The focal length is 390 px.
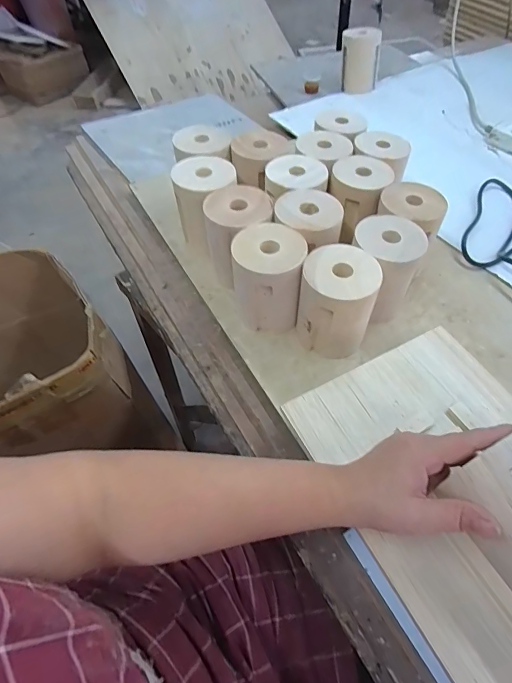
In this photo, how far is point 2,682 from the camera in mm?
166

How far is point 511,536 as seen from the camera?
23.5 centimetres

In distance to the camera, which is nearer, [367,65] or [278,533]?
[278,533]

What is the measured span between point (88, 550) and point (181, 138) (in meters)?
0.496

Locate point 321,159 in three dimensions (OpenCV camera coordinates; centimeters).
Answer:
(8.8, -24.0, 50.9)

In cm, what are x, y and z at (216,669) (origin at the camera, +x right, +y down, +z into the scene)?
(-2.9, 25.2, 30.0)

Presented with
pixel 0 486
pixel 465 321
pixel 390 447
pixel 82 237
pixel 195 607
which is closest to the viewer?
pixel 0 486

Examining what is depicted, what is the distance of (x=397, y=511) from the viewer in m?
0.262

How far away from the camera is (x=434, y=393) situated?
14.80 inches

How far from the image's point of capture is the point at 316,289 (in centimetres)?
36.7

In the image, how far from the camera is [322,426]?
0.366 m

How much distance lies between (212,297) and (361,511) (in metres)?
0.314

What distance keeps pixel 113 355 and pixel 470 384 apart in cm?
45.1

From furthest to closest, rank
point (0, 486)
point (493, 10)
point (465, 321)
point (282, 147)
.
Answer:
point (493, 10)
point (282, 147)
point (465, 321)
point (0, 486)

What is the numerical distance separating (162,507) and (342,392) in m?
0.199

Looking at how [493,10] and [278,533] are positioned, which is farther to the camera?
[493,10]

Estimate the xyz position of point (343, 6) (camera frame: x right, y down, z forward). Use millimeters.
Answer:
(277, -1040, 1195)

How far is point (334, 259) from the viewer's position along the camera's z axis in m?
0.392

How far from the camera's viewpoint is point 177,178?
1.579 feet

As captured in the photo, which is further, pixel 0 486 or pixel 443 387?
pixel 443 387

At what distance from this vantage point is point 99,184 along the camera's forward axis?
704 mm

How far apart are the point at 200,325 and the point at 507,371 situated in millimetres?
369

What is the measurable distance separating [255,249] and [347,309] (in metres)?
0.115
